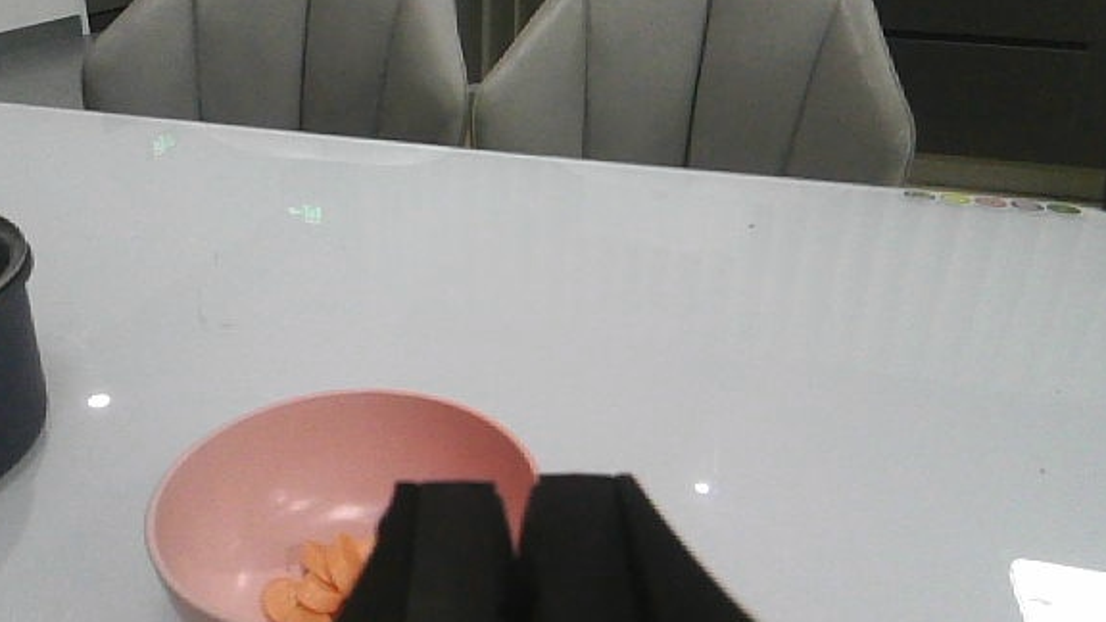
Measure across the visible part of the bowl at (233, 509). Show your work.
Actual span ~ 13.2 cm
Edge pixels: (176, 607), (479, 413)
Span in pixels = sqrt((479 - 176)**2 + (607 - 413)**2) = 360 px
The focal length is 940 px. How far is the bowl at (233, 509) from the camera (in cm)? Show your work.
Distance = focal length * actual span / span in pixels = 940 * 13.2 / 360 = 34.5 cm
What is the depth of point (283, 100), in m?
1.244
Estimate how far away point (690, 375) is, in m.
0.528
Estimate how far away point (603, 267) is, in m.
0.660
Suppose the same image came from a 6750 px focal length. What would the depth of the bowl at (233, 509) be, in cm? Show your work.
Distance = focal length * actual span / span in pixels = 6750 * 13.2 / 360 = 247.5 cm
